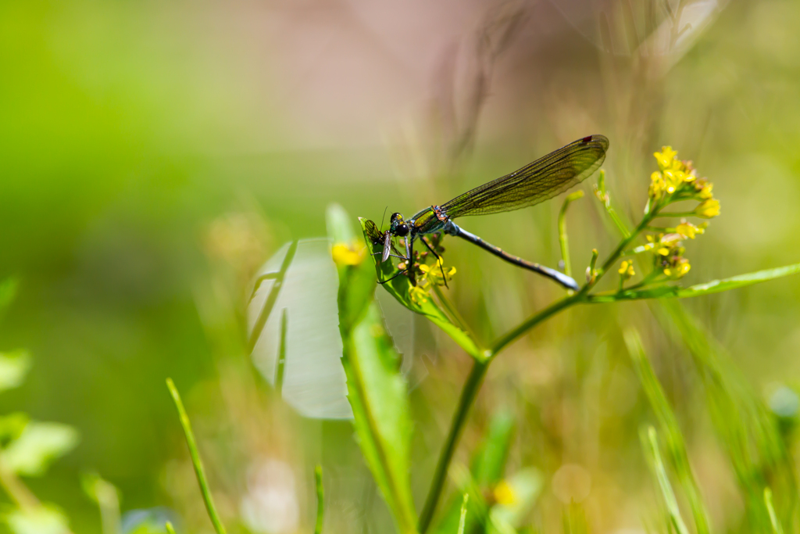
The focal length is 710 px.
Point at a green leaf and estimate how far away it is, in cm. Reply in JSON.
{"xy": [421, 308], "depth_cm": 11.5}
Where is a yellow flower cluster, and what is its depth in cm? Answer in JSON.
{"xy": [680, 184], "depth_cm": 12.2}
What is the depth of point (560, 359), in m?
0.177
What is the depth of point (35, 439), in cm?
13.3
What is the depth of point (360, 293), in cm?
12.4
